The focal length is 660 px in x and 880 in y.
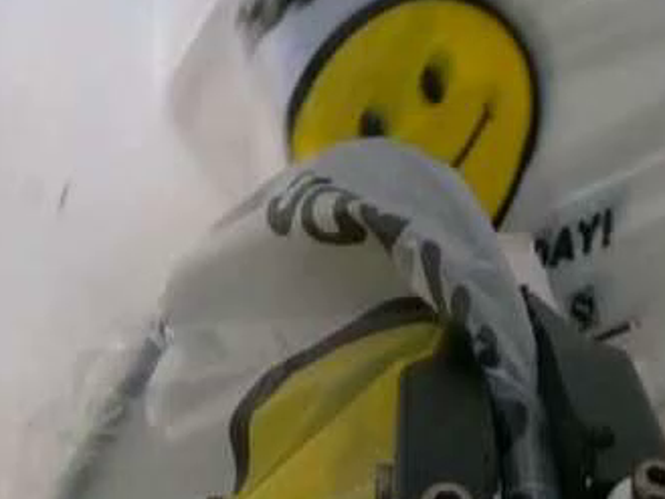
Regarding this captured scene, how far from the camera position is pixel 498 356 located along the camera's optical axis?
107 millimetres

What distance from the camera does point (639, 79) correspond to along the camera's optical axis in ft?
1.082

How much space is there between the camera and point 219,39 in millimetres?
356

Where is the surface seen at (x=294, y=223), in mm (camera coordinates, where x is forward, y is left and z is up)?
(150, 8, 4)

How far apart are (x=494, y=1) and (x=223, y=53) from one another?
0.466 feet

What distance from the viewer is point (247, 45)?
1.109 ft

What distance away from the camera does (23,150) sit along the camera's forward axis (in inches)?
17.66

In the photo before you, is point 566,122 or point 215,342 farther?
point 566,122

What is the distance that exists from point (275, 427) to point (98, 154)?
0.325 metres

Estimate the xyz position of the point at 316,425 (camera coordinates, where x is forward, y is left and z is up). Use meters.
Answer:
(0.142, 0.003, -0.029)

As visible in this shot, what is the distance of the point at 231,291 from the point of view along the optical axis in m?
0.175

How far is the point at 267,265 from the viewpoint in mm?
162

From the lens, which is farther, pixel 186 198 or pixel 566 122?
pixel 186 198

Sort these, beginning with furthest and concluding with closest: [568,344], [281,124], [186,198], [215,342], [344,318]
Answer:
[186,198] → [281,124] → [215,342] → [344,318] → [568,344]

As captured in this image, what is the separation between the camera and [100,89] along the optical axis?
16.68 inches

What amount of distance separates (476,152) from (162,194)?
20.4 centimetres

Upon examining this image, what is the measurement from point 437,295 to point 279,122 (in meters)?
0.223

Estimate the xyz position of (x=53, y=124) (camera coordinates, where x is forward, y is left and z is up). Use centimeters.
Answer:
(43.8, 17.0, 5.6)

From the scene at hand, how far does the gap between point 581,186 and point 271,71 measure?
176 mm

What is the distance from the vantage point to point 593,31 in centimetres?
32.9

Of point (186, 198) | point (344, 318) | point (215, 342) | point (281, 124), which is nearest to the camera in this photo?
point (344, 318)

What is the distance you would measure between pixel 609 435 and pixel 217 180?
1.118ft

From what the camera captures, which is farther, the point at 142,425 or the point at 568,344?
the point at 142,425
